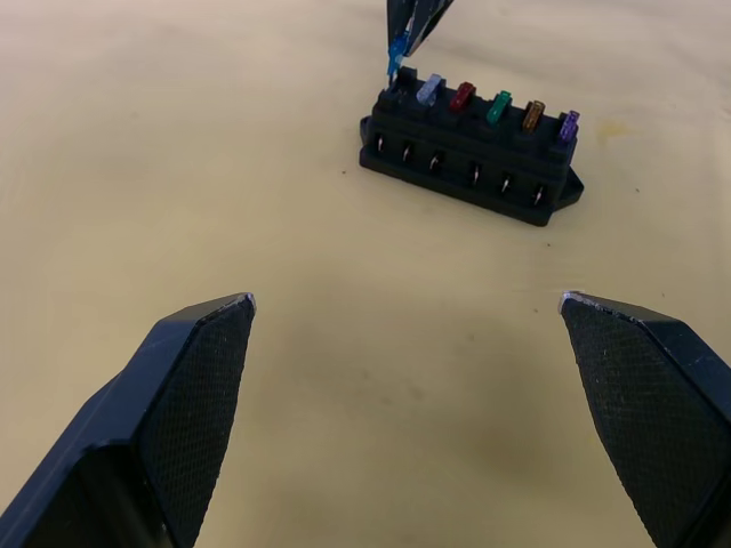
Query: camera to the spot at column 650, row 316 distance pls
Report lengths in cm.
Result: 7.8cm
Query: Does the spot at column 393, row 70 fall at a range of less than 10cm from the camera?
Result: No
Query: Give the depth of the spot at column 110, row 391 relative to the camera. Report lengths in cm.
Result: 6.2cm
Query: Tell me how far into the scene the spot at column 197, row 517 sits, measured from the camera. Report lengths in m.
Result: 0.070m
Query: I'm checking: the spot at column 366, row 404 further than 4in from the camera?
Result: Yes
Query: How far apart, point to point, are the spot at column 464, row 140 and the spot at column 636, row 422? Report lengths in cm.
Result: 15.3cm
